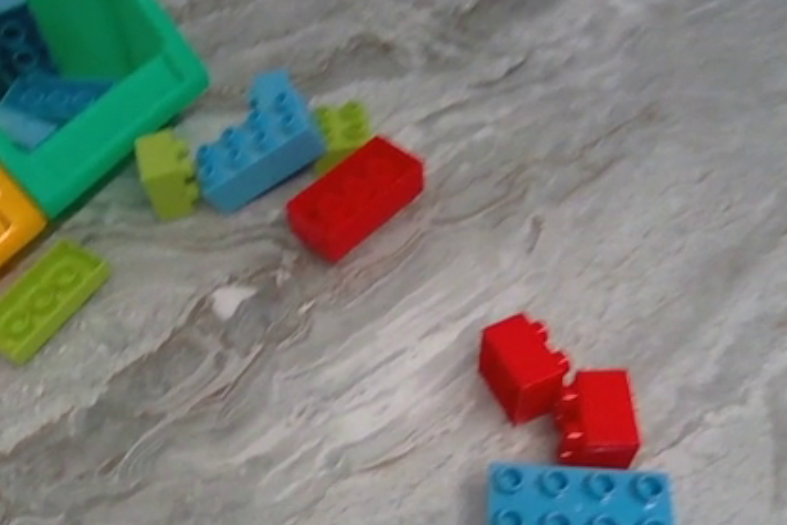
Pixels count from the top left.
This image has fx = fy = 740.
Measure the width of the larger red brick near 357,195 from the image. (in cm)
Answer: The true width of the larger red brick near 357,195 is 3.7 centimeters.
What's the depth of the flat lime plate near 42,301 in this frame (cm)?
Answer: Relative to the camera, the flat lime plate near 42,301 sits at a depth of 35.6 centimeters.
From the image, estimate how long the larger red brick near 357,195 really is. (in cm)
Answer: The estimated length of the larger red brick near 357,195 is 6.8 centimeters.
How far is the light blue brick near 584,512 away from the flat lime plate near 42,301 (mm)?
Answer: The real-world distance between the light blue brick near 584,512 and the flat lime plate near 42,301 is approximately 260 millimeters.
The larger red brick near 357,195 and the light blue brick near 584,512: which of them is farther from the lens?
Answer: Comparing the light blue brick near 584,512 and the larger red brick near 357,195, the more distant object is the larger red brick.
